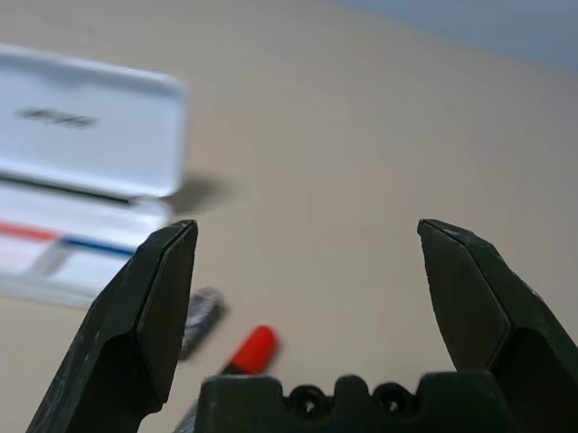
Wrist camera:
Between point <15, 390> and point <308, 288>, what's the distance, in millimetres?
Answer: That's roughly 166 mm.
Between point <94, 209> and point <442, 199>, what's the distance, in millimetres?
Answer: That's roughly 305 mm.
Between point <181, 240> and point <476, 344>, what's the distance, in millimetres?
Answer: That's roughly 76 mm.
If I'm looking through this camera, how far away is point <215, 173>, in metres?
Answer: 0.345 m or so.
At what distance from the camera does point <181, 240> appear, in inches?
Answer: About 4.0 in from the camera.
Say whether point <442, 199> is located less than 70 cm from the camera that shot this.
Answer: Yes.
